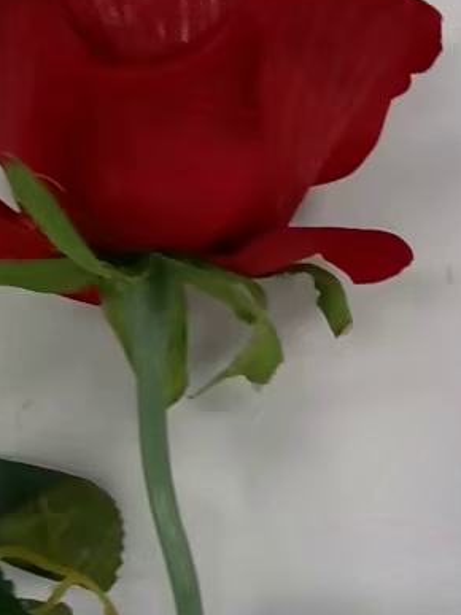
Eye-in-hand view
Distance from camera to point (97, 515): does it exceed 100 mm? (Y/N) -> Y
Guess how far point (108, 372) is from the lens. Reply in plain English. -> Maybe 144 mm.
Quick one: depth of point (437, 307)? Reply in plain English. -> 142 mm.
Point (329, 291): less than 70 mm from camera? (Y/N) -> N
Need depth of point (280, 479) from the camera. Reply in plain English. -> It's roughly 145 mm from the lens.
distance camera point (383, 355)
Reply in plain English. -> Its depth is about 143 mm.
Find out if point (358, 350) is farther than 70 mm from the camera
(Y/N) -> Y
